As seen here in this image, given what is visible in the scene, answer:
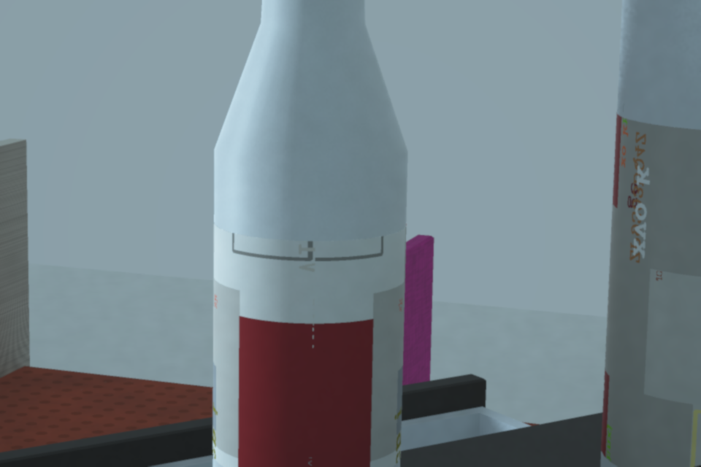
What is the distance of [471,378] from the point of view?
890 millimetres

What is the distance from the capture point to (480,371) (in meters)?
4.747

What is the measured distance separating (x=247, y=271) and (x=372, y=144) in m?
0.054

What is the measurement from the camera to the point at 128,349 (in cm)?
491.1

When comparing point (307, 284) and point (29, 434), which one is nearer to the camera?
point (307, 284)

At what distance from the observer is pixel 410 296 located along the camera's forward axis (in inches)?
112.06

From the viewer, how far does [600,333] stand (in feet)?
17.009

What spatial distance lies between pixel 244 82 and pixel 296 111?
0.075ft

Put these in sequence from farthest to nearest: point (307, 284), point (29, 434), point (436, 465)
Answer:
point (29, 434)
point (436, 465)
point (307, 284)

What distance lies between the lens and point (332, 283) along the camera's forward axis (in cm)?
53.3

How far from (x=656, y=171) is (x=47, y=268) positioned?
216.89 inches

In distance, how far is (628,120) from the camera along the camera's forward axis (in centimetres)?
54.8

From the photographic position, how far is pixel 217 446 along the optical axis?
0.561 metres

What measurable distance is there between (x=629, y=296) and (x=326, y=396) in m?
0.099

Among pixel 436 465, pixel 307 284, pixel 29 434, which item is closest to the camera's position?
pixel 307 284

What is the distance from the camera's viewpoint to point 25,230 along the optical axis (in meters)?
1.987

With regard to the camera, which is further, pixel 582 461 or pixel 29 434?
pixel 29 434

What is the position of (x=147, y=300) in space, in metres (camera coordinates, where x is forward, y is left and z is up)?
(5.498, 0.626, -0.206)

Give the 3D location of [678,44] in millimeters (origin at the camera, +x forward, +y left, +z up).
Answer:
(526, -97, 56)

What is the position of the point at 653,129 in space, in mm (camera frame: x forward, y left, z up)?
(536, -91, 31)

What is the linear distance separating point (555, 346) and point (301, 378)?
453.3 cm

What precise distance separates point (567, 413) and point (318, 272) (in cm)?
391.0

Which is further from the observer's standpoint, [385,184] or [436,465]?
[436,465]
